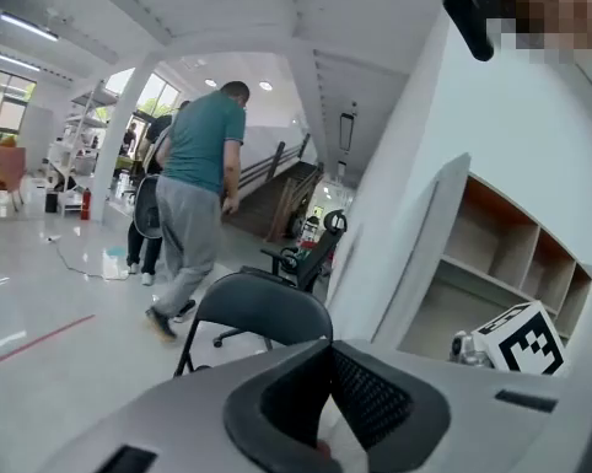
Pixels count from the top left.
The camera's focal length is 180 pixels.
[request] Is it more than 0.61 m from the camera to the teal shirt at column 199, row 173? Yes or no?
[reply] Yes.
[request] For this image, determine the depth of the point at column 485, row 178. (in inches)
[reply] 15.2 in.
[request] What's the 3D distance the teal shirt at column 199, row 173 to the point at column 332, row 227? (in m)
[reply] 0.831 m.
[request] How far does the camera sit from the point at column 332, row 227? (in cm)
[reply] 117.3 cm.
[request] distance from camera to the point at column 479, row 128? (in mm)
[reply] 379 mm.
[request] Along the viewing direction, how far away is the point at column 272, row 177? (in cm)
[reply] 508.1 cm.
